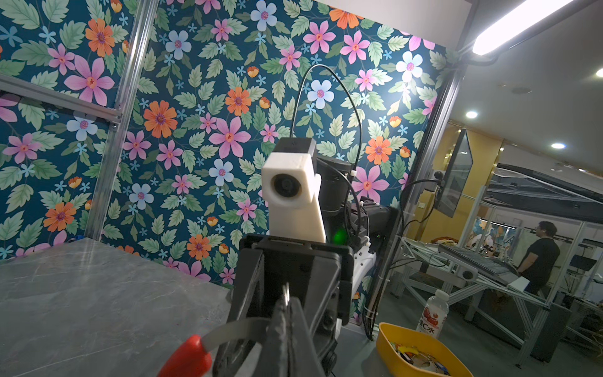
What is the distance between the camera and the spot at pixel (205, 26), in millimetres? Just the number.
692
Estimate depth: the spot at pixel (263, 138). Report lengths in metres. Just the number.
0.721
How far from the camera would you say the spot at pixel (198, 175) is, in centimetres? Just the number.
74.3
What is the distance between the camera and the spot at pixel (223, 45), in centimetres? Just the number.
69.5
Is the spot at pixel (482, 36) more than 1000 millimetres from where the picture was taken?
No
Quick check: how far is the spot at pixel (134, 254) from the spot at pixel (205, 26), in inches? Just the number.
30.9
